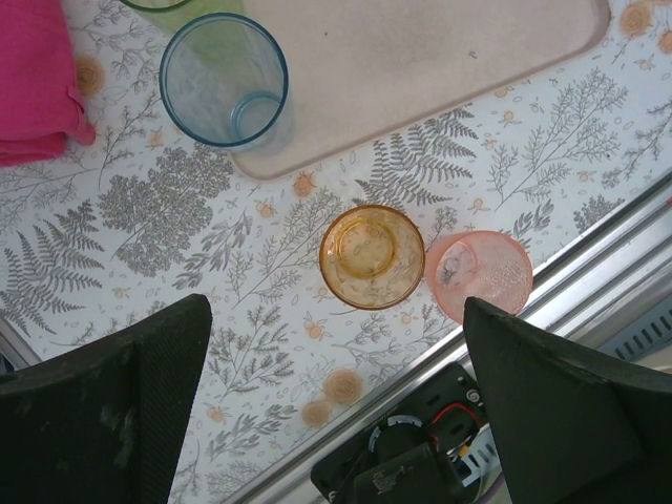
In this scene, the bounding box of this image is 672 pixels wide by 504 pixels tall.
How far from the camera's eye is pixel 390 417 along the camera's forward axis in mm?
427

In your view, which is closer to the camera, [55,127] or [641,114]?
[55,127]

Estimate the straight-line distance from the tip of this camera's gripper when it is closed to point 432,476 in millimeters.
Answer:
222

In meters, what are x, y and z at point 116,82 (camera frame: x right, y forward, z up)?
(-0.213, 0.401, 0.168)

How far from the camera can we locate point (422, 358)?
16.69 inches

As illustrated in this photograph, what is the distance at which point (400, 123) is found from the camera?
39.8cm

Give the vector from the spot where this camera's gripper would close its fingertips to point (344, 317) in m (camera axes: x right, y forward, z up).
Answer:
(0.012, 0.271, -0.047)

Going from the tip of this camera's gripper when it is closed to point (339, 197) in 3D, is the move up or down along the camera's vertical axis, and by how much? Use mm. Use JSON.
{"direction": "up", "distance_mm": 73}

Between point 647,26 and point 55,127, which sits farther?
point 647,26

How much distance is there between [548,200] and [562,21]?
168mm

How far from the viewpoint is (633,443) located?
6.4 centimetres

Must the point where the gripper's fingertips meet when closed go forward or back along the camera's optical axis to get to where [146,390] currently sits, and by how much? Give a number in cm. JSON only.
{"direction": "back", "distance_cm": 5.1}

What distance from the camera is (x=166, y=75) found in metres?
0.262

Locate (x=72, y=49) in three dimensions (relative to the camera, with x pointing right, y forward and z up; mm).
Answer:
(-253, 398, 199)

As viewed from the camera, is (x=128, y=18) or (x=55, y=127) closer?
(x=55, y=127)

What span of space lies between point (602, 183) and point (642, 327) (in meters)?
0.154

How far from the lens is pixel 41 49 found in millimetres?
348

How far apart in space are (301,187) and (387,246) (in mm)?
103

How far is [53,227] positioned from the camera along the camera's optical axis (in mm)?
416

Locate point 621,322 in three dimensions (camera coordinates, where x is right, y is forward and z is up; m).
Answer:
(0.296, 0.417, -0.072)

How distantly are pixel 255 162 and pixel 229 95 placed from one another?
0.066 meters

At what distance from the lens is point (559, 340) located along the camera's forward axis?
99 millimetres

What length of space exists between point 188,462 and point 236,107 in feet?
1.222

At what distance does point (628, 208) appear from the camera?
0.405m

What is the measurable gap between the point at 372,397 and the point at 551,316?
0.202 metres
